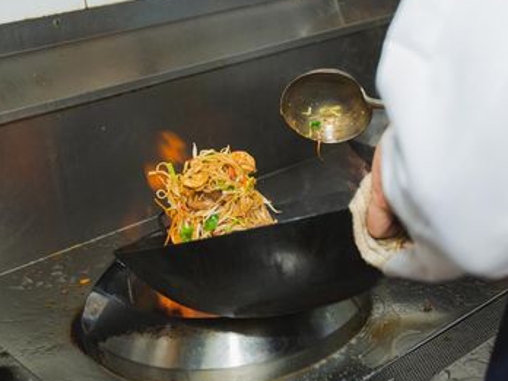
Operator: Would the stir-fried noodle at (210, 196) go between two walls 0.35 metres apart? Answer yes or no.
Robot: yes
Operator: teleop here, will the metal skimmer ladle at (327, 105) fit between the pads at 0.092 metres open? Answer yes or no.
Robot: no
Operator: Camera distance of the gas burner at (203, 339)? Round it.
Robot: In camera coordinates, the gas burner at (203, 339) has a depth of 1.5 metres.
